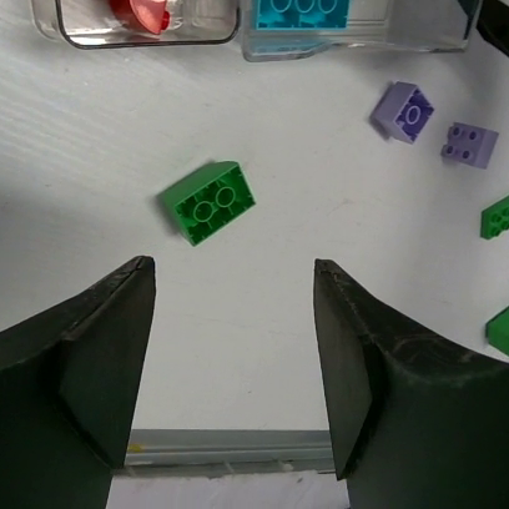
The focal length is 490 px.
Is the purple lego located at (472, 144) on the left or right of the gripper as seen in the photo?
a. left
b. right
b
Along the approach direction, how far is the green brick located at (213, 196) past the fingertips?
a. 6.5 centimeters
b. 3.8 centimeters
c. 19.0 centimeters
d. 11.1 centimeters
d
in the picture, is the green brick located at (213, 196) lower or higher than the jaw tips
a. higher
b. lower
a
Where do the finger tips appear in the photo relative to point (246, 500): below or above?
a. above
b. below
a
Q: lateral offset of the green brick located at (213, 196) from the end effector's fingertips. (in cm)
1.7 centimeters left
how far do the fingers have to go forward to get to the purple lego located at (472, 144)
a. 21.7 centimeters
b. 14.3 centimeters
a
